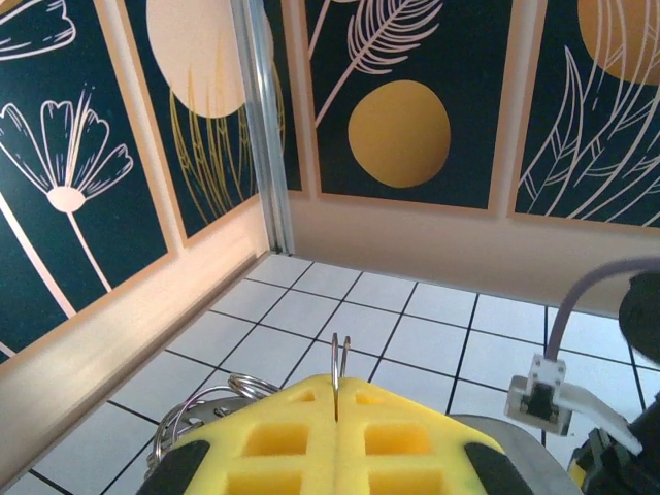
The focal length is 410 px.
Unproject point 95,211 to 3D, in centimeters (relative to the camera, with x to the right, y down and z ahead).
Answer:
(-28.9, -4.7, 50.3)

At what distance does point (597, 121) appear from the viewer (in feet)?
1.829

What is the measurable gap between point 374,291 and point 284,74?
1.349 feet

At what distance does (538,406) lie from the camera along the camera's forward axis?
27.5cm

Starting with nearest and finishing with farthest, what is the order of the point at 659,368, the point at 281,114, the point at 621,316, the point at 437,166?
the point at 621,316, the point at 659,368, the point at 437,166, the point at 281,114

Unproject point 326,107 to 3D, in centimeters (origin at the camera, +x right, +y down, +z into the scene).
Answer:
(-0.3, -25.0, 71.5)

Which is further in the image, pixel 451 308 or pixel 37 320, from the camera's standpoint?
pixel 451 308

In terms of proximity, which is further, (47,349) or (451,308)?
(451,308)

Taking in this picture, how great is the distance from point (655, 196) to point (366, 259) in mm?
473

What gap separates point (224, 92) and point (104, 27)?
0.222m

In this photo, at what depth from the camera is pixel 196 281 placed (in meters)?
0.687

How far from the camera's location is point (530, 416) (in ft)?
0.909

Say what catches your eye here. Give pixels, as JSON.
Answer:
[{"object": "keyring", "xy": [341, 356]}]

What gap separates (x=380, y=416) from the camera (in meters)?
0.072

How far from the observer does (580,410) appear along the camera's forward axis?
269 mm

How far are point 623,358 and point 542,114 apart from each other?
0.347 metres

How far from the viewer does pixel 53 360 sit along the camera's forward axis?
18.83 inches

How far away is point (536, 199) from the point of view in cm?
63.9
